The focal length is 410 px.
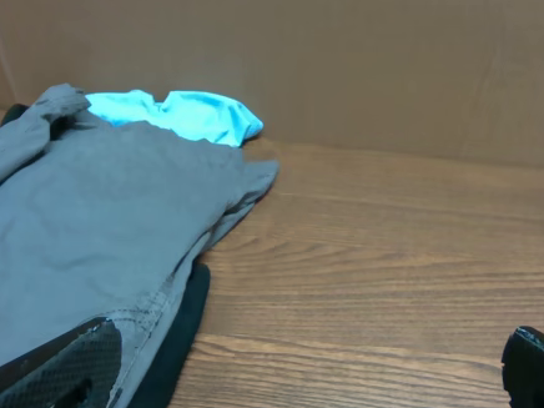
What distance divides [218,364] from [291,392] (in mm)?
53

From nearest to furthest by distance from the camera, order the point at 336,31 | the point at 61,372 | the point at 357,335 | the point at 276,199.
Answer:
the point at 61,372, the point at 357,335, the point at 276,199, the point at 336,31

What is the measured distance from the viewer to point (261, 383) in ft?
0.885

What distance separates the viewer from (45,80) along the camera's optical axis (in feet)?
2.046

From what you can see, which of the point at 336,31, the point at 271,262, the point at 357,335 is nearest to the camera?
the point at 357,335

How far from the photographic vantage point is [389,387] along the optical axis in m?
0.268

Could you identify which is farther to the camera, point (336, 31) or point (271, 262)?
point (336, 31)

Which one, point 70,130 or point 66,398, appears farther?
point 70,130

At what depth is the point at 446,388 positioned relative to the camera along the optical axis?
0.267 m

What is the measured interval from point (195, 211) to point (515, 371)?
0.996 feet

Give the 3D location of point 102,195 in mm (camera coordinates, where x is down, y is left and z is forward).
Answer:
(-8, 142, 360)

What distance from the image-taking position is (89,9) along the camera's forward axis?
21.86 inches

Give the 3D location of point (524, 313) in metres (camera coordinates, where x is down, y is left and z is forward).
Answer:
(0.095, -0.217, 0.326)

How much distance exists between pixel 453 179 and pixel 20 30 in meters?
0.629

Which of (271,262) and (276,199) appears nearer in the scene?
(271,262)

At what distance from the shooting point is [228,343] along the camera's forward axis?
0.297 meters

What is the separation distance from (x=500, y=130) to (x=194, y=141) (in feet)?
1.441

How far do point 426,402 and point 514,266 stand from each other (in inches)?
7.79

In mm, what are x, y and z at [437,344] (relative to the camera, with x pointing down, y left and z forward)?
(108, -126, 298)

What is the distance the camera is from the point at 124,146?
45.7cm

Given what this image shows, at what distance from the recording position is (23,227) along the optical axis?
0.320 m

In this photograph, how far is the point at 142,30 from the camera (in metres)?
0.561

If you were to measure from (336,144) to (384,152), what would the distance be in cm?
7.5
